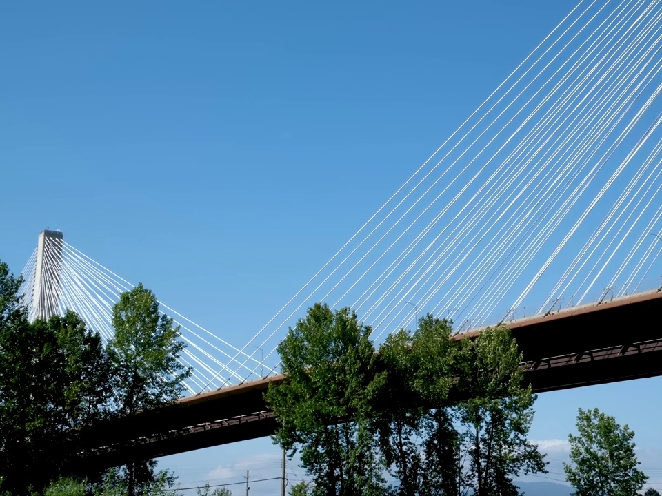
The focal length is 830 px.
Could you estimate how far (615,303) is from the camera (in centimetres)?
3925

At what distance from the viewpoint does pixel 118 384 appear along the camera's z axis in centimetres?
3800

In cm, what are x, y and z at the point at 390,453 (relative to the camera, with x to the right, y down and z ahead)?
(273, 941, 3779)

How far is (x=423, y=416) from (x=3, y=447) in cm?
1868

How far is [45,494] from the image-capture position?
33672 millimetres

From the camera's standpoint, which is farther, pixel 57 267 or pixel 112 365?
pixel 57 267

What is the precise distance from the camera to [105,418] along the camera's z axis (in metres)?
38.1

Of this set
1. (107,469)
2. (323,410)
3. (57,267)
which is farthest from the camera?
(57,267)

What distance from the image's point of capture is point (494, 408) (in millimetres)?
35828

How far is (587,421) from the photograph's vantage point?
4101 centimetres

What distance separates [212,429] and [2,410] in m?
24.9

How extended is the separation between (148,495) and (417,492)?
469 inches

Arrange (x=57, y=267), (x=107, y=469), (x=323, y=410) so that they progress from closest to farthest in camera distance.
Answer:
(x=323, y=410) < (x=107, y=469) < (x=57, y=267)

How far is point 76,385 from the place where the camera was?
36513 millimetres

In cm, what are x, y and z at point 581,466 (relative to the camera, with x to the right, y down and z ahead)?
(1212, 1059, 3992)

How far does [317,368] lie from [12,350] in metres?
13.9

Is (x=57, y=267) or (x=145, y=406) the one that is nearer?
(x=145, y=406)

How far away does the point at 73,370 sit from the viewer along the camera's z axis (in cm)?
3821

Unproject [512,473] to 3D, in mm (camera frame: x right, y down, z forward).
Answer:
(7838, 9778, 35760)

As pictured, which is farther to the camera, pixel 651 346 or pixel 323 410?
pixel 651 346

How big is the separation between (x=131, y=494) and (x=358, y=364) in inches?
450

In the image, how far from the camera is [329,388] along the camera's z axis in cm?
3703

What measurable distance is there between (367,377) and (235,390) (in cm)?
1742
